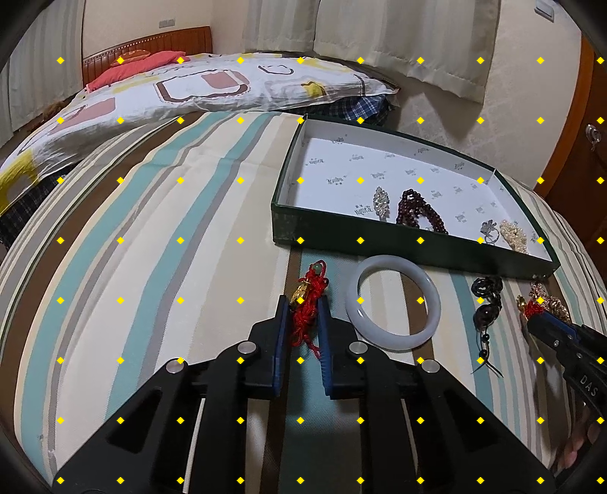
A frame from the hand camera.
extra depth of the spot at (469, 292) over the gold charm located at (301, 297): 1.4 in
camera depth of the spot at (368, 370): 2.5 in
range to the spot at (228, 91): 19.6 in
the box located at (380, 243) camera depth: 6.1 in
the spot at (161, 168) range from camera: 8.8 in
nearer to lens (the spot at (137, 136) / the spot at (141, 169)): the spot at (141, 169)
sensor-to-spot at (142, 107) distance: 14.3 in
